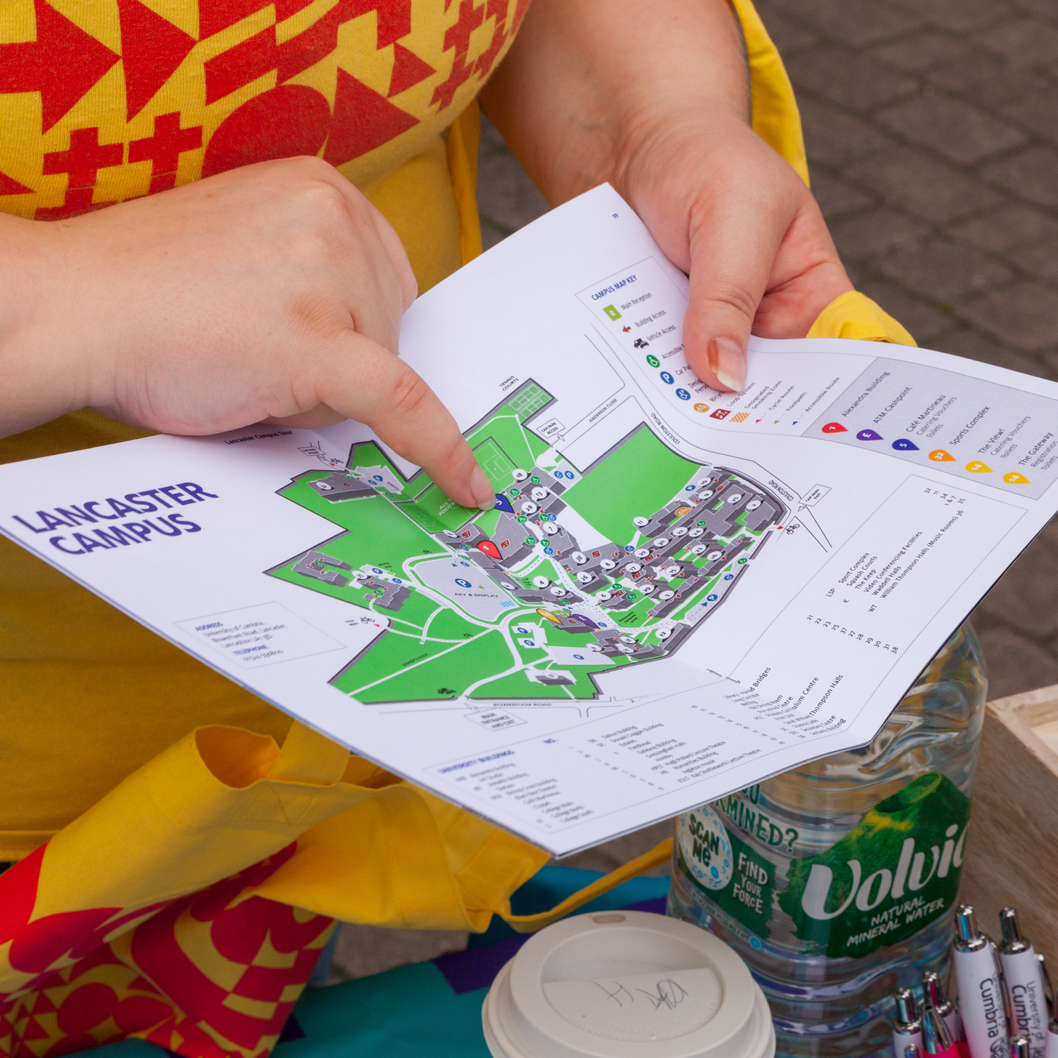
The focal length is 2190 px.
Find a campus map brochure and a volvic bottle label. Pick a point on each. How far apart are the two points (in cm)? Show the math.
Campus map brochure: at (586, 549), depth ≈ 72.1 cm
Volvic bottle label: at (836, 877), depth ≈ 72.9 cm
Gap in the image plane ≈ 13.8 cm
Depth gap = 72.9 - 72.1 = 0.8 cm
Straight-line distance = √(gap in the image plane² + depth gap²) = √(13.8² + 0.8²) = 13.8 cm
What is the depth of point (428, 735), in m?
0.60
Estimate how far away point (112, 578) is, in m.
0.61
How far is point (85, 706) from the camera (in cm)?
78.7
